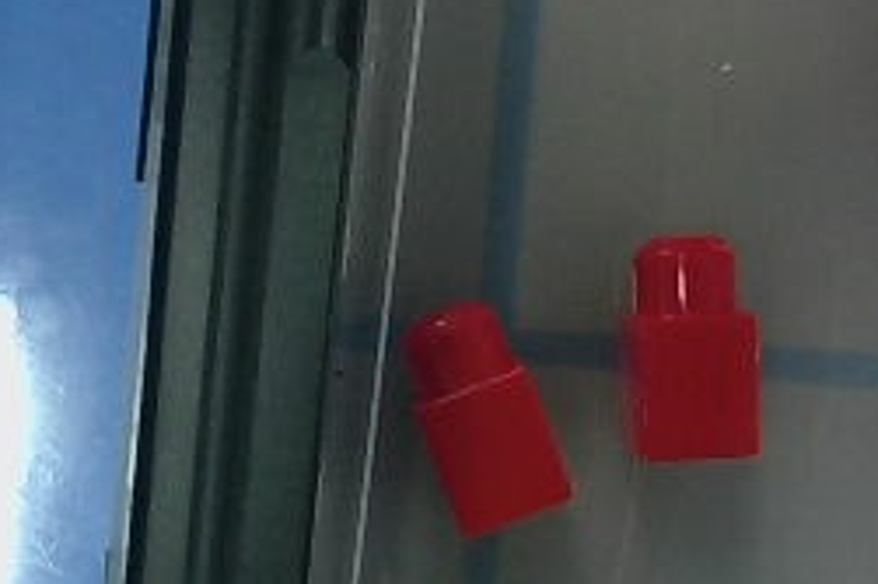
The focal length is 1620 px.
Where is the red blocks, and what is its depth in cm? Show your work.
Location: (484, 421)
Endpoints: (440, 309), (520, 518)
Span in pixels = √((520 - 440)² + (518 - 309)²) = 224 px
Actual span ≈ 5.8 cm
Distance from the camera = focal length · actual span / span in pixels = 1620 · 5.8 / 224 = 41.9 cm
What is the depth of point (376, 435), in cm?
45.4
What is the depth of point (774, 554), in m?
0.458
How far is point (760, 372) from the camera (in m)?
0.452
